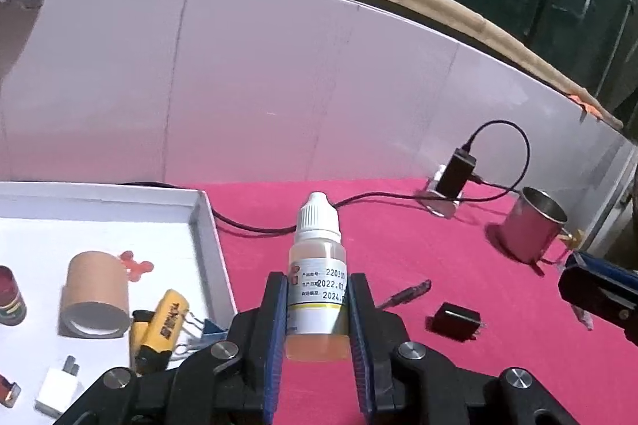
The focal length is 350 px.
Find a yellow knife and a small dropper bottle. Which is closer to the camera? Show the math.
Yellow knife: pixel (166, 321), depth ≈ 23.1 cm
Small dropper bottle: pixel (316, 238), depth ≈ 11.8 cm
Compare the depths: 11.8 < 23.1
Closer: small dropper bottle
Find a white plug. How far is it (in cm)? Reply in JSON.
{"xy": [57, 390], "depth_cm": 16.0}
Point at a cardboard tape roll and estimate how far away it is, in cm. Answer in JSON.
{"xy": [95, 296], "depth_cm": 19.9}
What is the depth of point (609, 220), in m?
1.515
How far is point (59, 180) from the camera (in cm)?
32.8
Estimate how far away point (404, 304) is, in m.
0.349
